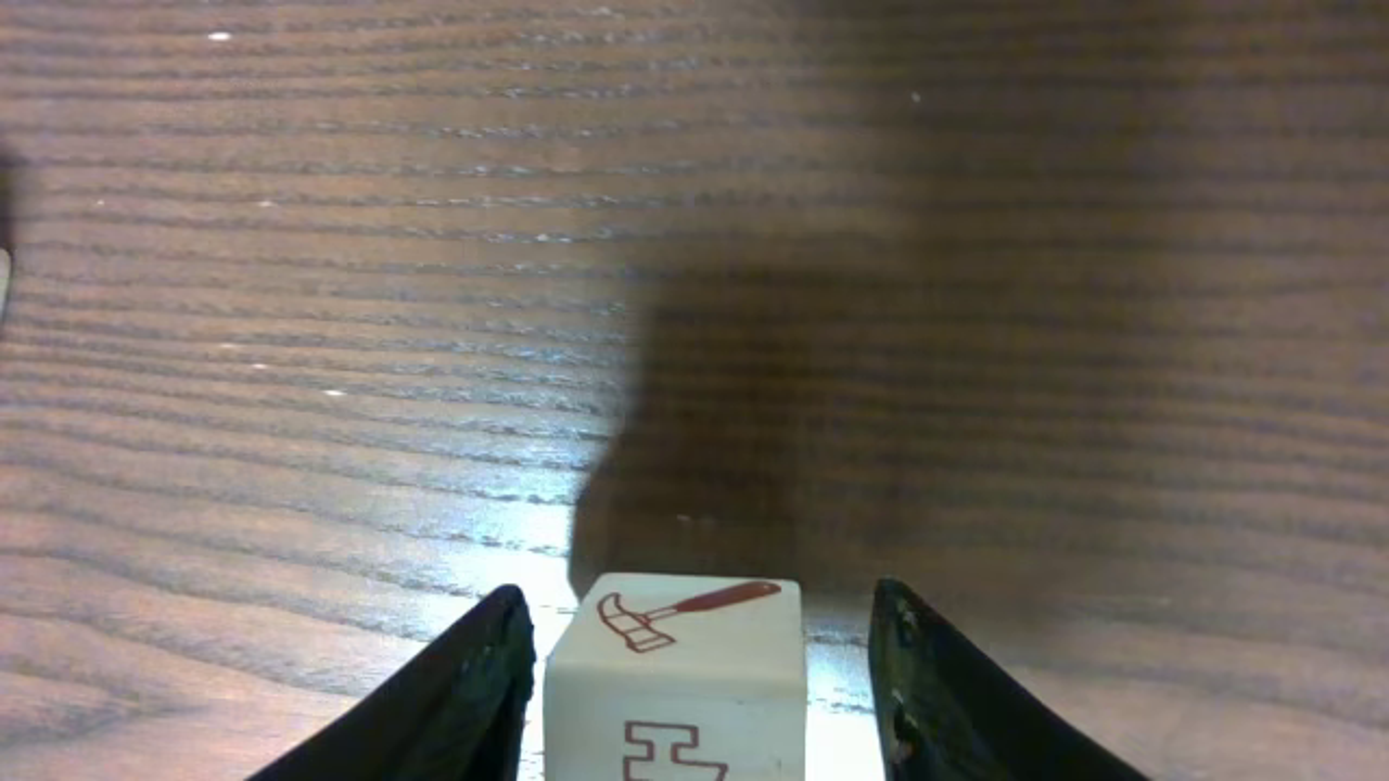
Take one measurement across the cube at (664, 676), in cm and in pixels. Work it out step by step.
Real size ~ 2.8 cm
Endpoints: (545, 676), (804, 676)
Size in the image = 804 - 545 = 259 px
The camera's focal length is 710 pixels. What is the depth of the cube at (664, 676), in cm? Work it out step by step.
Distance from the camera = focal length * real size / size in the image = 710 * 2.8 / 259 = 7.7 cm
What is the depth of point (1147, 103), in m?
0.094
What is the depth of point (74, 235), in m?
0.116
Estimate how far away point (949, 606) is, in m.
0.104
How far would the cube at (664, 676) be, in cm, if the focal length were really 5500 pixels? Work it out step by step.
Distance from the camera = focal length * real size / size in the image = 5500 * 2.8 / 259 = 59.5 cm
